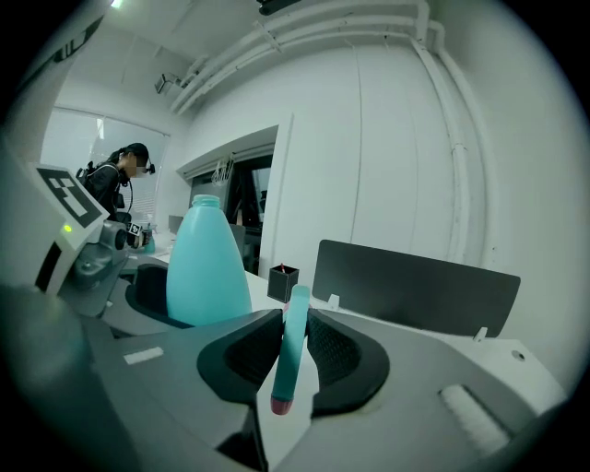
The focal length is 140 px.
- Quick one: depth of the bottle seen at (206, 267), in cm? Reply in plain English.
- Relative to the camera, the bottle seen at (206, 267) sits at a depth of 9.1 centimetres.
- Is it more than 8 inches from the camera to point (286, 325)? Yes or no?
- no
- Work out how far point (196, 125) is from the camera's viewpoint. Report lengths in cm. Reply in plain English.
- Along the camera's viewing axis, point (196, 125) is 150.0 centimetres out.
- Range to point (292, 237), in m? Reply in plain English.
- In camera coordinates, point (292, 237) has a depth of 0.826 metres.
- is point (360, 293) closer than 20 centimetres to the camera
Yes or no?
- no
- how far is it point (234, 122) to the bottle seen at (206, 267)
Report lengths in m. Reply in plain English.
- The 3D distance between point (234, 122) and the bottle seen at (206, 267) comes to 1.614 metres.
